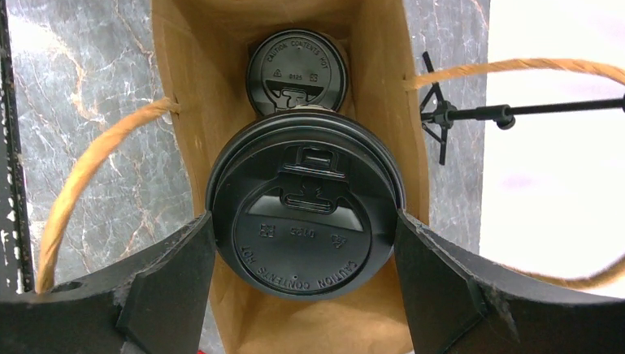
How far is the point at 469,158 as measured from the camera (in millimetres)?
657

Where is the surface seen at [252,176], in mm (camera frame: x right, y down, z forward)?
(-23, 0, 135)

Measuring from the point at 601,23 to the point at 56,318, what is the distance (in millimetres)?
738

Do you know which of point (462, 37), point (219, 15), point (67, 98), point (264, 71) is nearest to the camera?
point (219, 15)

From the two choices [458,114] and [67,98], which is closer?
[67,98]

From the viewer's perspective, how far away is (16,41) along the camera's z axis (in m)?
0.300

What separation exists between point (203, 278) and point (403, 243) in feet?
0.243

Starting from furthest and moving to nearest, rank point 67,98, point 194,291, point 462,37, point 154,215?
point 462,37 > point 154,215 > point 67,98 > point 194,291

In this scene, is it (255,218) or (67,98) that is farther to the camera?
(67,98)

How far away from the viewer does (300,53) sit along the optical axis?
0.946 feet

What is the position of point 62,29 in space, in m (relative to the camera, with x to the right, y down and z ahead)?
(-0.228, -0.134, 0.316)

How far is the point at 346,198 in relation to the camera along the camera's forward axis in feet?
0.455

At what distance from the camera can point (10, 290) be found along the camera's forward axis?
0.310 meters

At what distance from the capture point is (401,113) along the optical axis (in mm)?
200

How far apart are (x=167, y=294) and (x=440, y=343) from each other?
0.075 m

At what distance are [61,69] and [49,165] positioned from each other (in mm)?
89

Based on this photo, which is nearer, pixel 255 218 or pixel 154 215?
pixel 255 218

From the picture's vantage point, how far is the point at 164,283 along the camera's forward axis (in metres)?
0.091

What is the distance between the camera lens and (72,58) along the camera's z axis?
0.322 metres

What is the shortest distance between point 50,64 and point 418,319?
1.205 ft

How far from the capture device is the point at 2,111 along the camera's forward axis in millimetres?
298

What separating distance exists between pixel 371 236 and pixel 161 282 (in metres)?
0.083

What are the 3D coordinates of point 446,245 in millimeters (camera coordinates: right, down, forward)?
(40, 21, 105)
